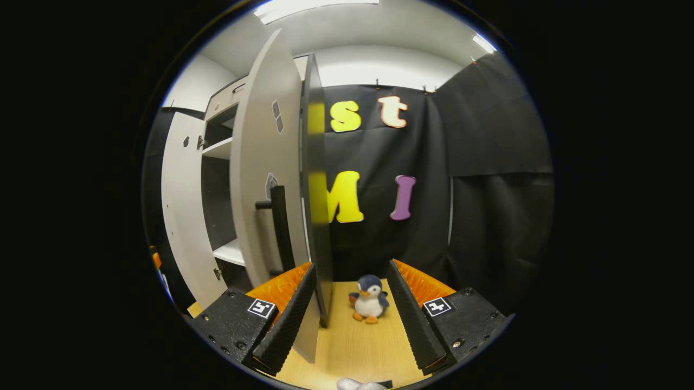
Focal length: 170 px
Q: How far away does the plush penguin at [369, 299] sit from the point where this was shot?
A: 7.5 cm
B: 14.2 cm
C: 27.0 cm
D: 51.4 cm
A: D: 51.4 cm
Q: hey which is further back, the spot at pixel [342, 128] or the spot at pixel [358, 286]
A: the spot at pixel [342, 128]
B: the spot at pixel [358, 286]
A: A: the spot at pixel [342, 128]
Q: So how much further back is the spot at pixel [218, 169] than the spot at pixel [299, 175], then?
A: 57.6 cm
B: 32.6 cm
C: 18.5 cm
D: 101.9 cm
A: C: 18.5 cm
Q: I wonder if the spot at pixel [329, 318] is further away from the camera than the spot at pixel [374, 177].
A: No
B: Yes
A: A: No
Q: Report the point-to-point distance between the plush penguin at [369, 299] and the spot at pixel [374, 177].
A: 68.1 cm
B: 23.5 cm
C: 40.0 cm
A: A: 68.1 cm
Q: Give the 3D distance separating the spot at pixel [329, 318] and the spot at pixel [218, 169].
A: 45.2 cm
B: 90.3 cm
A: B: 90.3 cm
